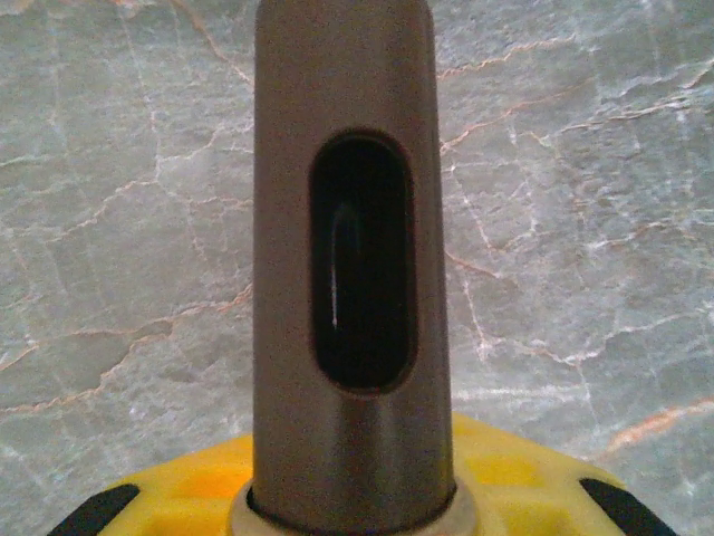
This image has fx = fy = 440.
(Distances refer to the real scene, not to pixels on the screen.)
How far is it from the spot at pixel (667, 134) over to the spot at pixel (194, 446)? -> around 150 mm
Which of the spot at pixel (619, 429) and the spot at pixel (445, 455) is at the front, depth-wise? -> the spot at pixel (445, 455)
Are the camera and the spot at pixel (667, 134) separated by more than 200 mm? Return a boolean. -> false
